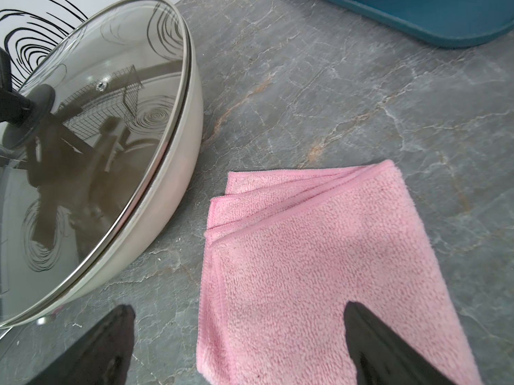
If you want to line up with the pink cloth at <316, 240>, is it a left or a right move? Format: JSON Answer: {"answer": "right"}
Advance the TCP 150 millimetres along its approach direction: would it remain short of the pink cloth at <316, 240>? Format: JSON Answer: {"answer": false}
